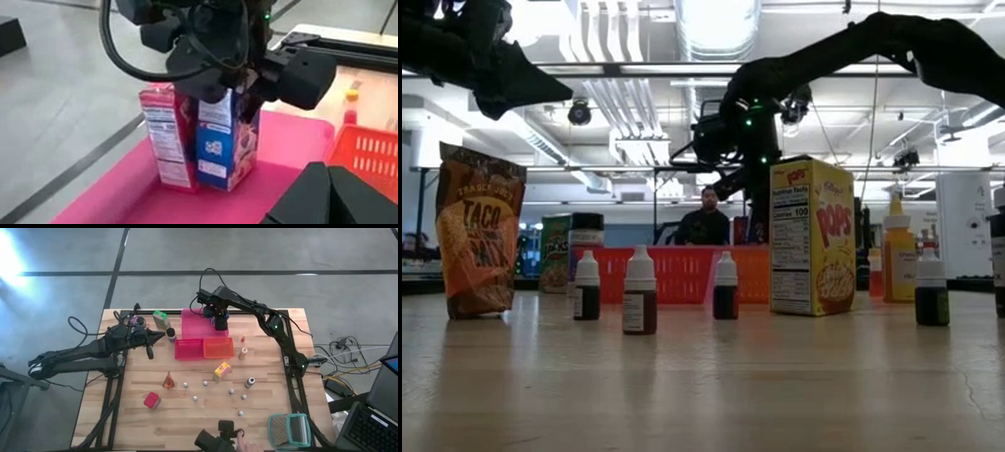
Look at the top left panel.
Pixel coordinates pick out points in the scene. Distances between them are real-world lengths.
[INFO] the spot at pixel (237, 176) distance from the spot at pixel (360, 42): 45.1 centimetres
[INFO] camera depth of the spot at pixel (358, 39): 78.8 centimetres
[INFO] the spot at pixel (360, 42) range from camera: 76.4 centimetres
